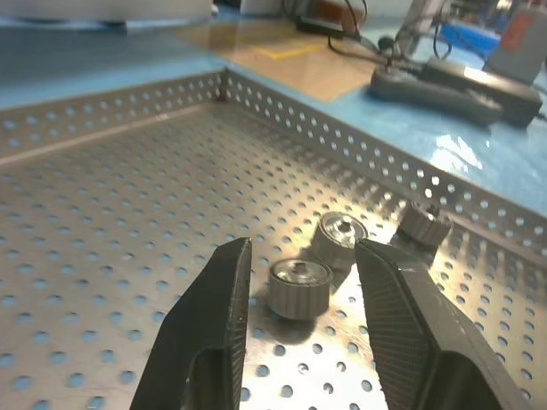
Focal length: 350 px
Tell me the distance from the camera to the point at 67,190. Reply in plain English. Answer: The point at 67,190 appears at a camera distance of 9.9 inches.
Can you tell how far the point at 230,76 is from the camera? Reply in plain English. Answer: The point at 230,76 lies at roughly 16.5 inches from the camera.
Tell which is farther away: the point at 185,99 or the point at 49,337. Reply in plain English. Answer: Of the pair the point at 185,99 and the point at 49,337, the one farther out is the point at 185,99.
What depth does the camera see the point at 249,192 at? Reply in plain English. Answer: Looking through the camera, the point at 249,192 is about 11.5 inches away.
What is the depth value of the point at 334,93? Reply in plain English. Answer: Judging by eye, the point at 334,93 is 21.7 inches from the camera.
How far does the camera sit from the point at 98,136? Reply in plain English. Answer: The camera sees the point at 98,136 at a depth of 12.4 inches.
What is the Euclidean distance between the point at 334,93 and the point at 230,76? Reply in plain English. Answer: The distance of the point at 334,93 from the point at 230,76 is about 7.8 inches.
